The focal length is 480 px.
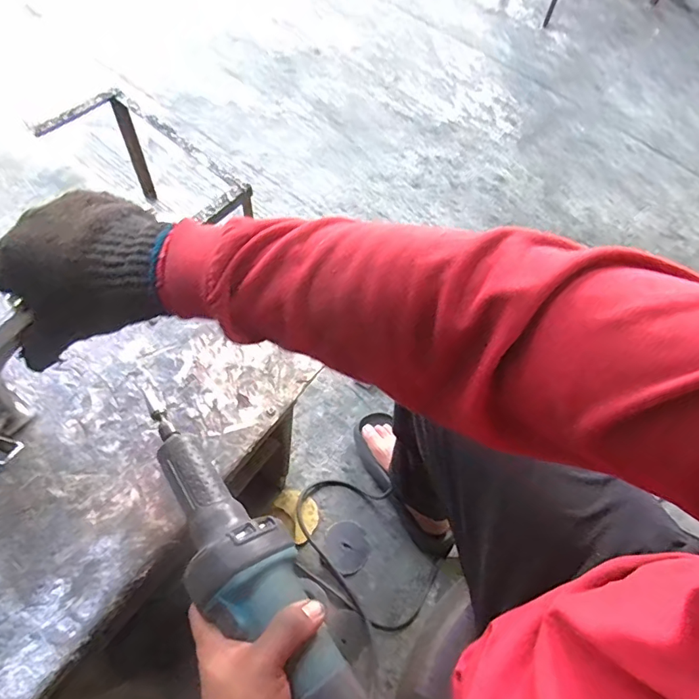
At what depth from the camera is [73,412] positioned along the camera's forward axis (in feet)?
1.652

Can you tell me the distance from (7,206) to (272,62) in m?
1.181

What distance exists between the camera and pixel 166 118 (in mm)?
1343

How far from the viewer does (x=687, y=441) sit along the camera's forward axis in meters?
0.200

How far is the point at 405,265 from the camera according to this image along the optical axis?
0.866 ft

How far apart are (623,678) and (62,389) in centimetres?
55.1

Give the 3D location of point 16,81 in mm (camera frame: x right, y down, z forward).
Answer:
(-915, -732, 1380)

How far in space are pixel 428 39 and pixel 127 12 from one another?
38.26 inches

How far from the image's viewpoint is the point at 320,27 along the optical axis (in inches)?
65.40

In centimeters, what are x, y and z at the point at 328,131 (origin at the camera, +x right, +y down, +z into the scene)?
(-5.9, -62.5, 142.5)

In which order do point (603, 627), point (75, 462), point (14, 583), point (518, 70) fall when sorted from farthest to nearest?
point (518, 70)
point (75, 462)
point (14, 583)
point (603, 627)

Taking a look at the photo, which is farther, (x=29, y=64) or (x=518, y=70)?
(x=518, y=70)

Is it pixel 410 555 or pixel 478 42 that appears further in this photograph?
pixel 478 42

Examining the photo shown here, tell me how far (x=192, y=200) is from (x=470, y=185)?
2.480 feet

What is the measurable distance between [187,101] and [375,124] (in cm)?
54.0

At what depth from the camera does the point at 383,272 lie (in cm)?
26.8

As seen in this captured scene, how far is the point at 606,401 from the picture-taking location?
0.720ft

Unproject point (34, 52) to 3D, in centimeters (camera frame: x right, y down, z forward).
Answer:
(-90.6, -84.7, 144.9)

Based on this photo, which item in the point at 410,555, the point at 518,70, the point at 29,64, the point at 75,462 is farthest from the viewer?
the point at 518,70

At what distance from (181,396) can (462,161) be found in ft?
3.934

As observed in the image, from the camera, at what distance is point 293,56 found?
1.579 m

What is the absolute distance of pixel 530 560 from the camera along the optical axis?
0.442 meters

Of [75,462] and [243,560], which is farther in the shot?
[75,462]
